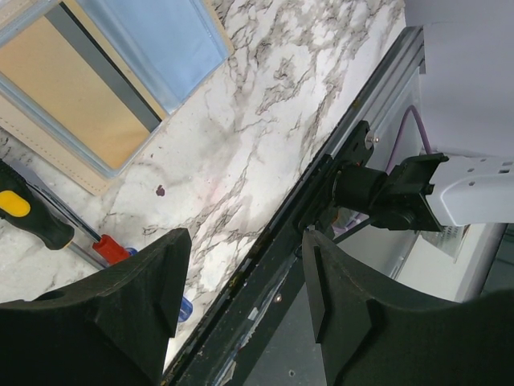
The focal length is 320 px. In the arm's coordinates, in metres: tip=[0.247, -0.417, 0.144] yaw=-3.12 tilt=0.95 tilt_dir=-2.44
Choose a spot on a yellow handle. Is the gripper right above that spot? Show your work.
Yellow handle: pixel (13, 204)
Where the gripper would land: (125, 184)
Error right in the picture ≈ -0.070 m
Error up in the picture ≈ 0.010 m, after correcting for the viewing angle (in raw pixels, the point is below the landing spot)
Picture right, in the arm's axes = (cos(yaw), sin(yaw)) = (cos(-3.12), sin(-3.12)) = (-1.000, -0.022)
Picture up, in the arm's axes = (-sin(yaw), cos(yaw)) = (0.022, -1.000)
Move = error right * picture right + error up * picture up = -0.070 * (-1.000, -0.022) + 0.010 * (0.022, -1.000) = (0.070, -0.008) m
New position = tip + move = (0.247, -0.417) + (0.070, -0.008) = (0.317, -0.425) m
Length of the move = sqrt(0.070^2 + (-0.008)^2) = 0.070 m
Lined up (within 0.02 m)? 0.070 >= 0.02, so no
